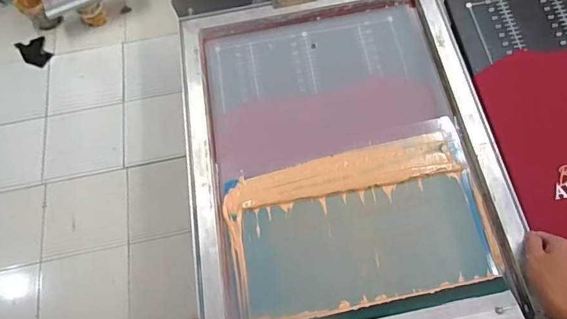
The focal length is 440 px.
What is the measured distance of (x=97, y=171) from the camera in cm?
169.3

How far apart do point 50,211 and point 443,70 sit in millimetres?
1443

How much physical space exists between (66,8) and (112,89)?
34.1cm

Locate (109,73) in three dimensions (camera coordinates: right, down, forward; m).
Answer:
(-0.675, -0.329, 1.921)

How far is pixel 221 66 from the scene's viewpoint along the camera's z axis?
0.82 m

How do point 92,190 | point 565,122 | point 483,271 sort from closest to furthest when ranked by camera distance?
point 483,271 → point 565,122 → point 92,190

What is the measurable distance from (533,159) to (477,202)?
4.94 inches

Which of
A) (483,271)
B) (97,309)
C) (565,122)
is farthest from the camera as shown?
(97,309)

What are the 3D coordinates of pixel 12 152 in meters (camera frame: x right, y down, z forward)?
(-0.972, -0.014, 1.799)

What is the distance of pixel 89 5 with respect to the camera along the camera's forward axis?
194.5 cm

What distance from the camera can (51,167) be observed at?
1.73 meters

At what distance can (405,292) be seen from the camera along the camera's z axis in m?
0.58

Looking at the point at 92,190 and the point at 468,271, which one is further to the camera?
the point at 92,190

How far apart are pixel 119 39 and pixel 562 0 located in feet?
5.49

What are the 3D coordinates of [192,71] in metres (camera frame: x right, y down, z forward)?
(-0.146, -0.144, 0.788)

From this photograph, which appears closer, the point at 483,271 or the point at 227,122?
the point at 483,271

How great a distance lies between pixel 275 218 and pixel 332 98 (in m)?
0.23

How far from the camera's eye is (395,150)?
0.69 metres

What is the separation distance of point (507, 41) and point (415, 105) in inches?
8.53

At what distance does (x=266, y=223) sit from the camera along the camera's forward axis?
0.66 meters

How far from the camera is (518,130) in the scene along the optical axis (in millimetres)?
669

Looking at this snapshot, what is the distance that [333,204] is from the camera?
0.66 metres

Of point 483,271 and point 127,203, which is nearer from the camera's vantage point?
point 483,271
